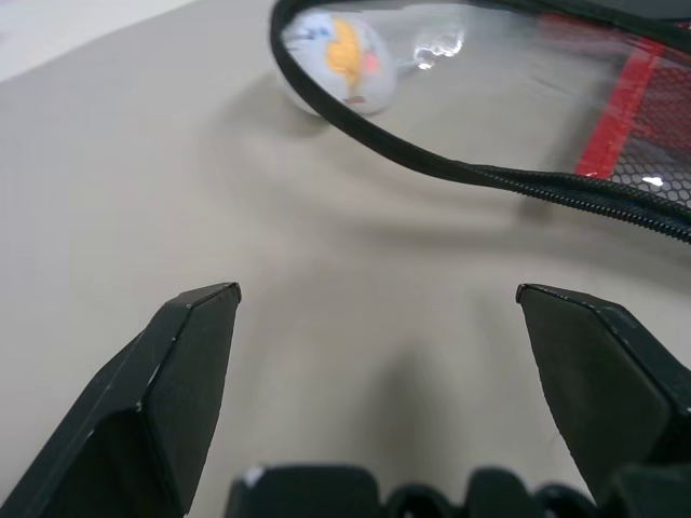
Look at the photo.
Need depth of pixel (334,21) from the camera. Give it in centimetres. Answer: About 19.7 cm from the camera.
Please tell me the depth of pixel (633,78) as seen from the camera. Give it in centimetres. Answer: Close to 20.1 cm.
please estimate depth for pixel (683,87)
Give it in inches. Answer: 7.3 in.
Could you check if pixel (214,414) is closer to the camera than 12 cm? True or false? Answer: true
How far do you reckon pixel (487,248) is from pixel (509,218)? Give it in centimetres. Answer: My estimate is 1.8 cm.
